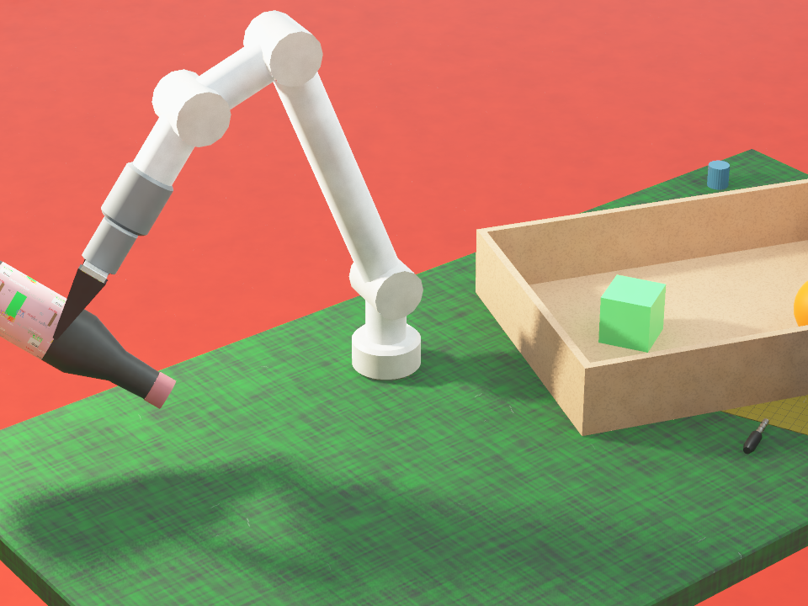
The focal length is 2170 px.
the spot at pixel 95,132 depth from viewpoint (metres):
4.18
range offset the cap at 718,175 behind the plug at 755,438 (metres):
0.48
the bottle at 77,344 depth estimate (metres):
1.96
